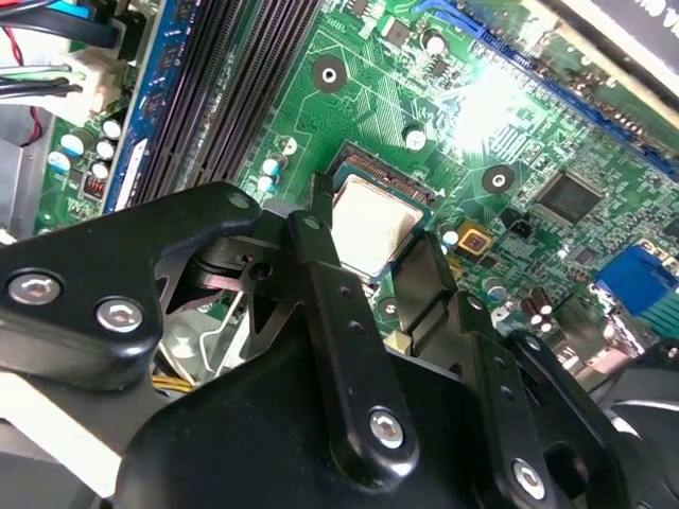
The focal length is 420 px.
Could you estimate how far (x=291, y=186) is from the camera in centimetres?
16.6

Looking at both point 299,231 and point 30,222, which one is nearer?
point 299,231

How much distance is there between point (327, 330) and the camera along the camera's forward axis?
77mm

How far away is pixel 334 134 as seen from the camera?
0.155m

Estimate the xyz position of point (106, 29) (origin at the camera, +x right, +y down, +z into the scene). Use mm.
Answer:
(-64, -62, 115)

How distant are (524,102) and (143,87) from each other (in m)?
0.124

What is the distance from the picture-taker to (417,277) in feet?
0.471

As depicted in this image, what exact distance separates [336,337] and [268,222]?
0.168 feet

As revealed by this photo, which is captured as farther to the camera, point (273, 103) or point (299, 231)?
point (273, 103)

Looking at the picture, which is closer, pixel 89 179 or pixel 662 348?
pixel 662 348

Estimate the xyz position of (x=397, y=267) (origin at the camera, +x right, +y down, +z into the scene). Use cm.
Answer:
(2.2, 0.6, 16.0)

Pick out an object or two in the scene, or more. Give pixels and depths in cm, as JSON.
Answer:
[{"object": "cpu", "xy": [371, 225], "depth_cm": 15.2}]

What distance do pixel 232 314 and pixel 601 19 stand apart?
0.544 ft

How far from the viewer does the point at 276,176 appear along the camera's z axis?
162mm

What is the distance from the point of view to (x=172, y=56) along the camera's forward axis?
0.126 metres

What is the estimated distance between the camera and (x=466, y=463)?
7.3 cm

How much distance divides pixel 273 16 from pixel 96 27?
0.051m

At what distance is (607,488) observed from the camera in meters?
0.085
